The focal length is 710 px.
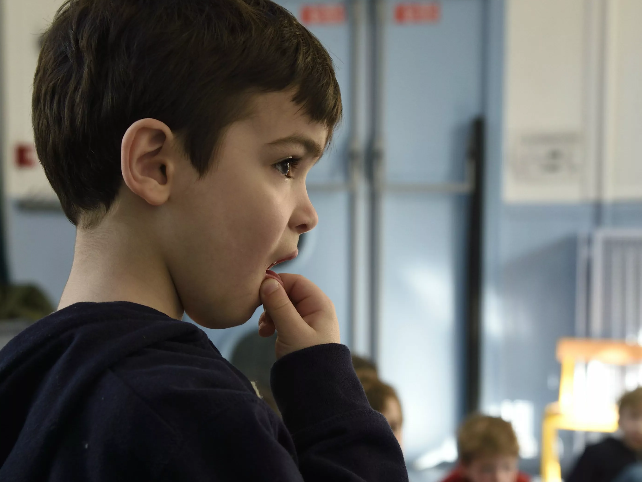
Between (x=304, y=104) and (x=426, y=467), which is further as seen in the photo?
(x=426, y=467)

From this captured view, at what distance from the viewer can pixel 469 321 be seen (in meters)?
3.23

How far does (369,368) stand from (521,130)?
1.97 m

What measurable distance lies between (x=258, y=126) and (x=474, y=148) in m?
2.75

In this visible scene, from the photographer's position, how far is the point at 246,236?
564mm

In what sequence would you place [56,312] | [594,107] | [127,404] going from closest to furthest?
[127,404] < [56,312] < [594,107]

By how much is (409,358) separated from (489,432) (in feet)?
4.94

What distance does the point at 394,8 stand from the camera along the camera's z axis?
10.8 feet

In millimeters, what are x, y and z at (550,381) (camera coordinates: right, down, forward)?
(1031, 629, 3148)

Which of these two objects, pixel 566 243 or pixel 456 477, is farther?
pixel 566 243

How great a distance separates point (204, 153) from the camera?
545 millimetres

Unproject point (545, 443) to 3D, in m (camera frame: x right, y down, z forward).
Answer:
(0.90, 0.81, 2.81)

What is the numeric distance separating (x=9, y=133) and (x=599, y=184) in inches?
105

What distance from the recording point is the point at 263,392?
61.2 inches

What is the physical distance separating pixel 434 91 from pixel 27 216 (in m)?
1.99

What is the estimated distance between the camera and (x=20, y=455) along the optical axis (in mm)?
463

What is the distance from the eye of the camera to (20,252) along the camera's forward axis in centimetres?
339

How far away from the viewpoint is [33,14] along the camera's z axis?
3.30 meters

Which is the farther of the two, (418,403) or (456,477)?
(418,403)

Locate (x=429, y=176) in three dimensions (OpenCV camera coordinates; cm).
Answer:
(51, -30, 329)

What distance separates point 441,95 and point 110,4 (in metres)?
2.84

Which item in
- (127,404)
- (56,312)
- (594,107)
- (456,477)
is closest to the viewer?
(127,404)

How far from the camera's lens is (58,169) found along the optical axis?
0.60 m
